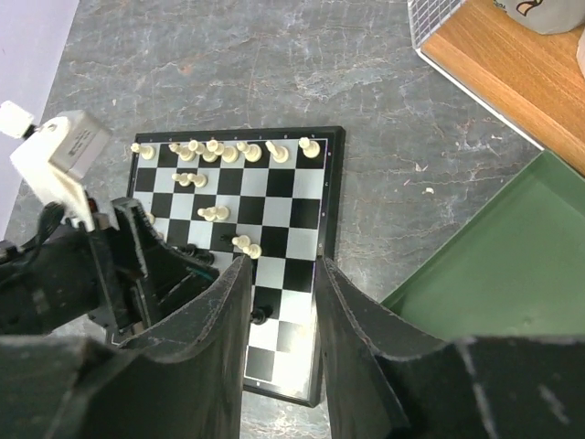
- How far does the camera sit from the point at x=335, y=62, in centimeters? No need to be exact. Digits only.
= 44
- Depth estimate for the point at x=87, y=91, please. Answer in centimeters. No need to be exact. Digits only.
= 59
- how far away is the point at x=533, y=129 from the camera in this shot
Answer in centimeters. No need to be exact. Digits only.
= 35
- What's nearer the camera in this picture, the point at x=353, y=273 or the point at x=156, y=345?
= point at x=156, y=345
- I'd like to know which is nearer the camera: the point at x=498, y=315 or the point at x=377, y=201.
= point at x=498, y=315
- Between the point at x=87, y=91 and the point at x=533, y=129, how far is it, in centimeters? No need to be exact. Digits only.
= 59
